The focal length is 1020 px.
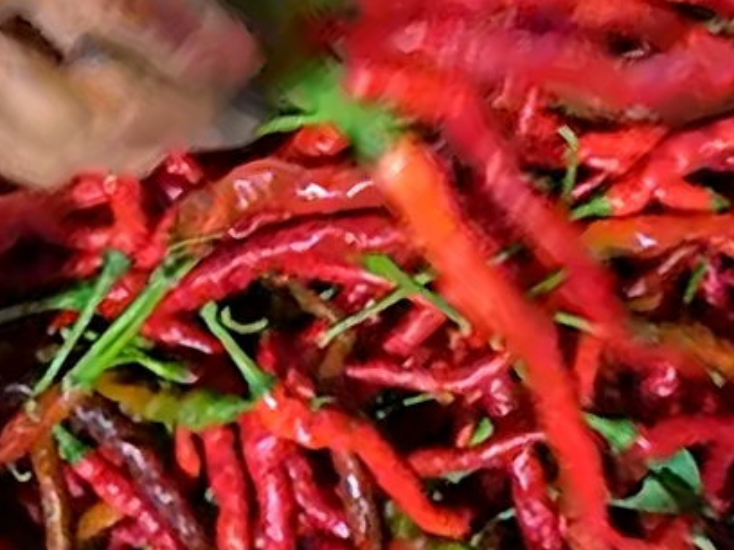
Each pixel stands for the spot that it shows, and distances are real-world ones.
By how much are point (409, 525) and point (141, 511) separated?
0.096 metres

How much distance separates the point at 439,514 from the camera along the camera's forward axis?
1.148 ft

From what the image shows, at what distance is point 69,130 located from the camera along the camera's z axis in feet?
0.683

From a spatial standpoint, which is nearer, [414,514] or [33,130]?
[33,130]

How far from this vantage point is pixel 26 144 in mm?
215

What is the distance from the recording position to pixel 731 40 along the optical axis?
33.6 centimetres

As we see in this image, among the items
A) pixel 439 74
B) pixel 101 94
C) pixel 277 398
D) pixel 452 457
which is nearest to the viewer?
pixel 101 94

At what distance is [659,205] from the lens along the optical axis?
13.57 inches

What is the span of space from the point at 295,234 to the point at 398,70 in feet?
0.387

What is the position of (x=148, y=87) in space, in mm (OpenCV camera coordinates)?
(-43, -37, 202)

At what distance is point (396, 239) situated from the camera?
0.322 m

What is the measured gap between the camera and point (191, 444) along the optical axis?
14.79 inches

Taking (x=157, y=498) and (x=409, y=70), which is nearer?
(x=409, y=70)

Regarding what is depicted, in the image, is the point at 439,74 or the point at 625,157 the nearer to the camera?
the point at 439,74

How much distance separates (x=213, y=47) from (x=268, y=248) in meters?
0.126

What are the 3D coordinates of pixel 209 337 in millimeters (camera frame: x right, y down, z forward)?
(-57, 22, 366)

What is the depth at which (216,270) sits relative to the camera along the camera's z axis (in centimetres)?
32.7

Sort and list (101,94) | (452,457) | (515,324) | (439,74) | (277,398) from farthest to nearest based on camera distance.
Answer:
(452,457), (277,398), (515,324), (439,74), (101,94)

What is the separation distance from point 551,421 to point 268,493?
0.108 meters

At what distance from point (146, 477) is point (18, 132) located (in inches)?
7.05

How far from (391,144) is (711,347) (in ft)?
0.593

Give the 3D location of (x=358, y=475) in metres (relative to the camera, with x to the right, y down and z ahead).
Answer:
(-0.003, 0.066, 0.334)

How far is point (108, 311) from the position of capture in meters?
0.336
